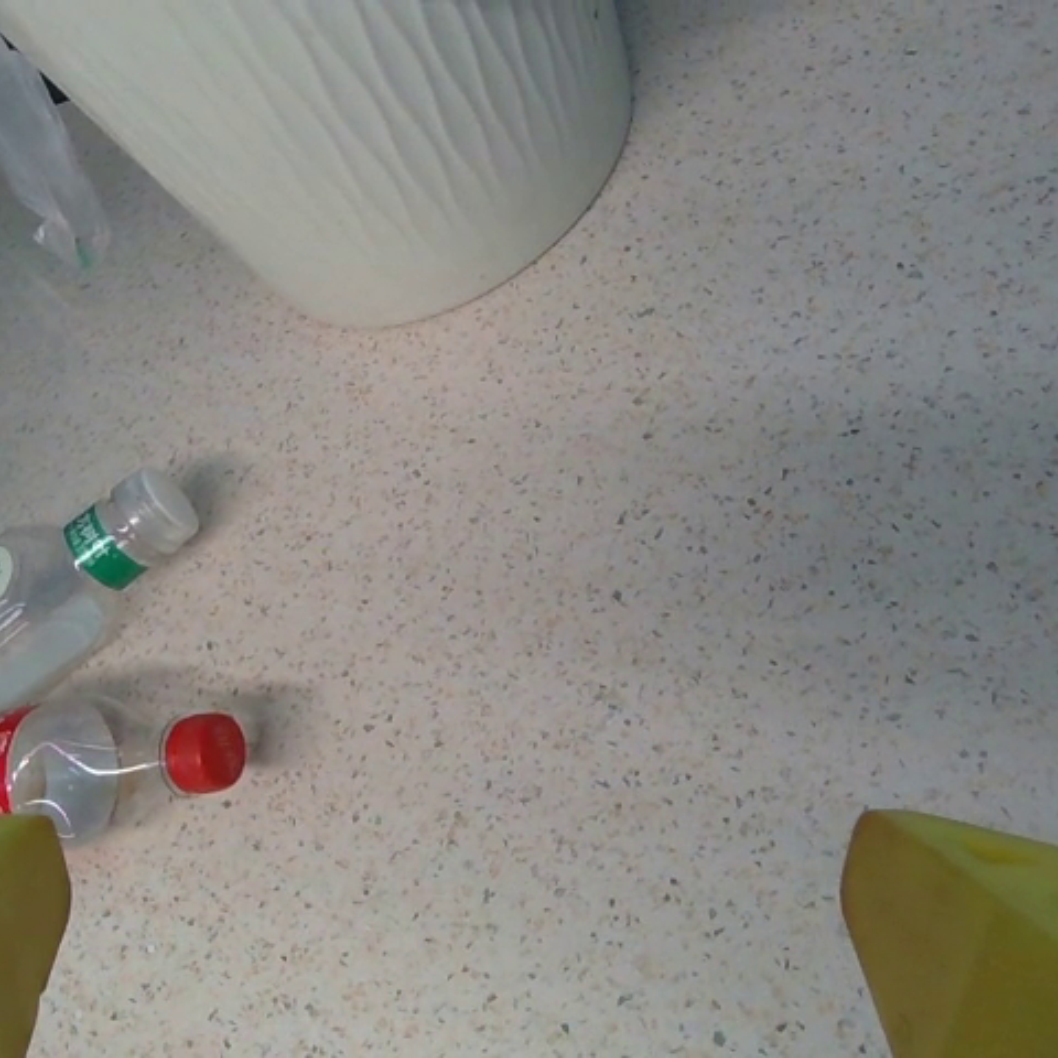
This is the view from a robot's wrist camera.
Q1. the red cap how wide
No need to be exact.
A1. 3 cm

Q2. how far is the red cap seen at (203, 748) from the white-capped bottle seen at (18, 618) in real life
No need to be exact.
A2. 13 cm

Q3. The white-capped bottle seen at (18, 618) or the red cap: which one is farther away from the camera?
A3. The white-capped bottle

